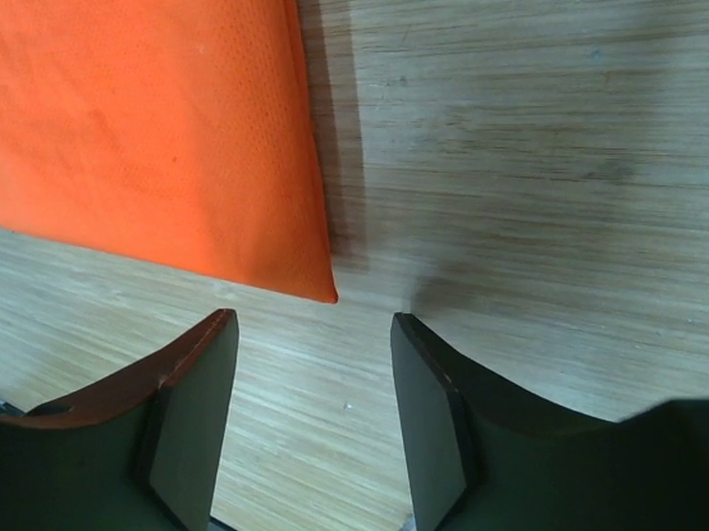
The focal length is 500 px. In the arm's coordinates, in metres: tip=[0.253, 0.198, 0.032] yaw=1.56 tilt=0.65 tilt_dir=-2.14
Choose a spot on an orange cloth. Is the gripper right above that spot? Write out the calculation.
Orange cloth: at (109, 103)
Going straight down, the gripper lands at: (344, 291)
Error right in the picture: about -0.068 m
Error up in the picture: about 0.056 m
Picture right, in the arm's axes = (cos(yaw), sin(yaw)) = (cos(1.56), sin(1.56)) = (0.011, 1.000)
Picture up, in the arm's axes = (-sin(yaw), cos(yaw)) = (-1.000, 0.011)
Move = error right * picture right + error up * picture up = -0.068 * (0.011, 1.000) + 0.056 * (-1.000, 0.011) = (-0.057, -0.067) m
Goal = tip + move = (0.253, 0.198) + (-0.057, -0.067) = (0.196, 0.131) m
Distance to move = sqrt((-0.057)^2 + (-0.067)^2) = 0.088 m
Lined up (within 0.02 m)? 0.088 >= 0.02, so no
